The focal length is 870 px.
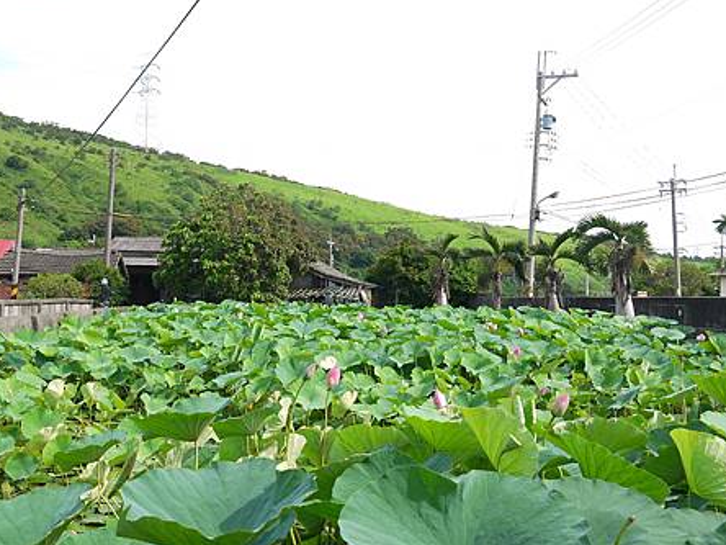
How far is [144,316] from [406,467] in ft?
33.9

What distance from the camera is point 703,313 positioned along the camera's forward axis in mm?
17621

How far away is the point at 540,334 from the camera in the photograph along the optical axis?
7429mm

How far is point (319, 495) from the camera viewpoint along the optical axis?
1110mm

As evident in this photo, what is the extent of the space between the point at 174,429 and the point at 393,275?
111 ft

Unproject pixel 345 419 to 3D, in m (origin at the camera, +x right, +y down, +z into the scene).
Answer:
(-0.07, 0.57, 3.40)

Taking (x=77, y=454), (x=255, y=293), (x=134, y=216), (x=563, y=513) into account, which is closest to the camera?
(x=563, y=513)

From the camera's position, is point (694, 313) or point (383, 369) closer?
point (383, 369)

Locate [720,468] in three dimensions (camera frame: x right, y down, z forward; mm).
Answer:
(436, 239, 1068)

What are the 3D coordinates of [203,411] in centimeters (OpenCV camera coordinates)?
(-31, 27, 168)

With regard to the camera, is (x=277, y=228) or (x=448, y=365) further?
(x=277, y=228)

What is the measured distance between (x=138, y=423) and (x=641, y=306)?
20202 millimetres

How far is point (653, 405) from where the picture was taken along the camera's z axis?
298 cm

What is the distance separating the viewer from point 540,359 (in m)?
5.54

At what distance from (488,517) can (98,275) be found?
3164 cm

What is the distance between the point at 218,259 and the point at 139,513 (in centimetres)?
2907

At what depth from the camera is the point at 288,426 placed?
7.93ft

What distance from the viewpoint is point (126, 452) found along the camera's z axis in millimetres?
2262

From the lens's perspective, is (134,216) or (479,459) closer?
(479,459)

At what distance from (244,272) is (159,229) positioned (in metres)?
33.2

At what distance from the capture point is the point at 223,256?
2960cm

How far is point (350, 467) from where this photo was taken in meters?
1.04

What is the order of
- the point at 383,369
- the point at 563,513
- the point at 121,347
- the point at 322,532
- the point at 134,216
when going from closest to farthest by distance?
the point at 563,513, the point at 322,532, the point at 383,369, the point at 121,347, the point at 134,216
